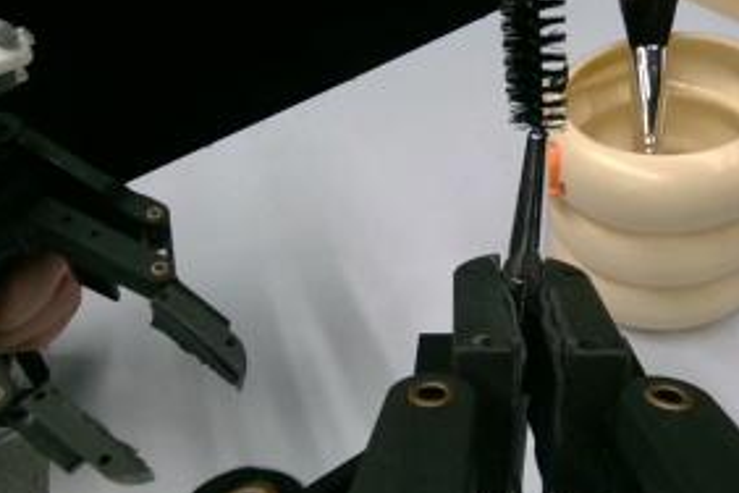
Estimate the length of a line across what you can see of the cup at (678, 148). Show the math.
Actual size: about 12.7 cm
Edge pixels: (632, 327), (708, 35)
Apparent size = sqrt((708 - 632)^2 + (327 - 35)^2) = 302 px
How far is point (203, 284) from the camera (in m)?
0.351
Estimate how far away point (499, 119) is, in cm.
39.4
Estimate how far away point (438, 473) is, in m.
0.057
